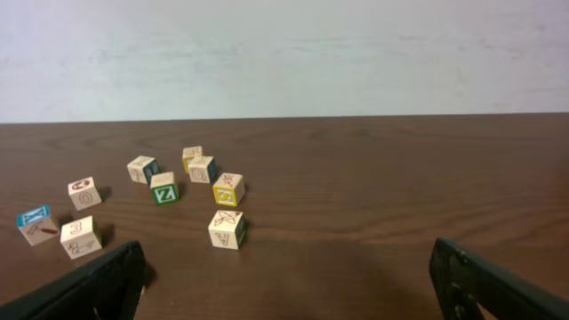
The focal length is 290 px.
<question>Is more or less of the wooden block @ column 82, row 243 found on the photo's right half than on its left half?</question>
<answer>Less</answer>
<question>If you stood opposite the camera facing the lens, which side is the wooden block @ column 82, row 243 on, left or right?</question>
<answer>Right</answer>
